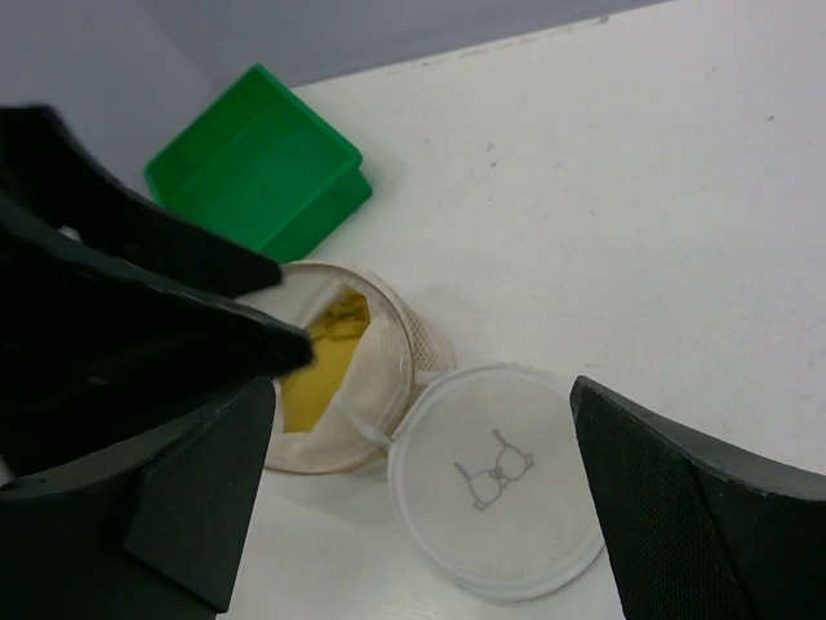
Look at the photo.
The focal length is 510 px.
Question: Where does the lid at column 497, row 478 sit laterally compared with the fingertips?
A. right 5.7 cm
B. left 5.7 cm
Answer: A

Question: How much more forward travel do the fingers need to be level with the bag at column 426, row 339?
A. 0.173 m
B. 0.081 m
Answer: A

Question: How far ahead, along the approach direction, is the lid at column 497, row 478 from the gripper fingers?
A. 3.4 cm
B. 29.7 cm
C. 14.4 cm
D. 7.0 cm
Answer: D

